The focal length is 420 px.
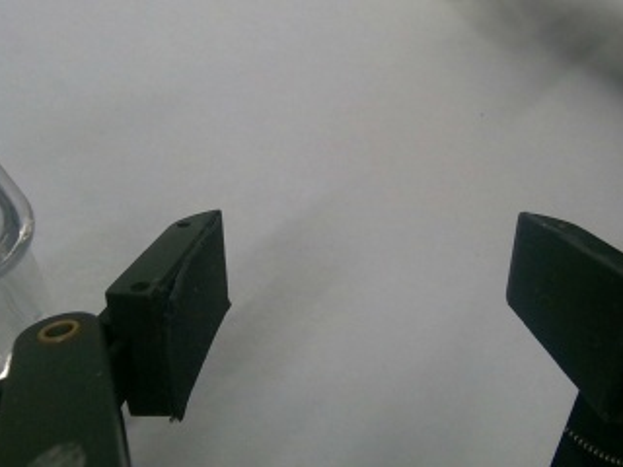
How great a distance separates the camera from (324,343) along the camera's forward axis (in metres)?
0.151

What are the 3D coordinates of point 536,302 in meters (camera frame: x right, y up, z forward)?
(0.050, -0.015, 0.092)

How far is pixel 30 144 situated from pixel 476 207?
7.53 inches

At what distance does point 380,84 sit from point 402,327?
0.440 ft

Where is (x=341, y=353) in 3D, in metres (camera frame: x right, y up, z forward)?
(0.011, -0.043, 0.151)

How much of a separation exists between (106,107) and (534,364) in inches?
8.09

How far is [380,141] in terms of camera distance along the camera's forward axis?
0.682 feet

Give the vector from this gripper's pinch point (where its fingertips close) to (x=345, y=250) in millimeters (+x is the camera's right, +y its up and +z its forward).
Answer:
(0, -5, 61)

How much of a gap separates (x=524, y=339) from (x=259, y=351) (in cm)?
11.9

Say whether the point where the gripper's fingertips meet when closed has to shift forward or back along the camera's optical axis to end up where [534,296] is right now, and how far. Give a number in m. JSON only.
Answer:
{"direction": "back", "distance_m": 0.019}

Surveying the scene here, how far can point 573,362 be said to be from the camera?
3.19 inches

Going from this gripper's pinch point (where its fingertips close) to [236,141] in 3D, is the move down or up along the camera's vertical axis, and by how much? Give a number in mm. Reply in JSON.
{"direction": "up", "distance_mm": 41}

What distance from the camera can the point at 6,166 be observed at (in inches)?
5.64

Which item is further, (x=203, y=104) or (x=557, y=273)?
(x=203, y=104)

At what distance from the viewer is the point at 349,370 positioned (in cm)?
15.0

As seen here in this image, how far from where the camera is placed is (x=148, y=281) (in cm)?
7.1

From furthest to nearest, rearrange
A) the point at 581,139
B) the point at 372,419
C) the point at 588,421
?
the point at 581,139 > the point at 588,421 > the point at 372,419

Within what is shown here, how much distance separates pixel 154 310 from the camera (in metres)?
0.068

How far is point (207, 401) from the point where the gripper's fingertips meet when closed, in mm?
70

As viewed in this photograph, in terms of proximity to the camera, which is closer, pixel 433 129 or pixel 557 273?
pixel 557 273

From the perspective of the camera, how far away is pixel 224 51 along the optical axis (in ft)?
0.658

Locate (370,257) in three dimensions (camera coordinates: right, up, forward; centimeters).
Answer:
(2.5, -1.0, 17.4)

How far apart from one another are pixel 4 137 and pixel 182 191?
61 mm

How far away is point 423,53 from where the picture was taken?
0.255 metres

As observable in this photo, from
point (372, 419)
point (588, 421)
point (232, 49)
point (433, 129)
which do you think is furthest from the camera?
point (433, 129)

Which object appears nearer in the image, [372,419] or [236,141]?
[372,419]

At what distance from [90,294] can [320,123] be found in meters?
0.122
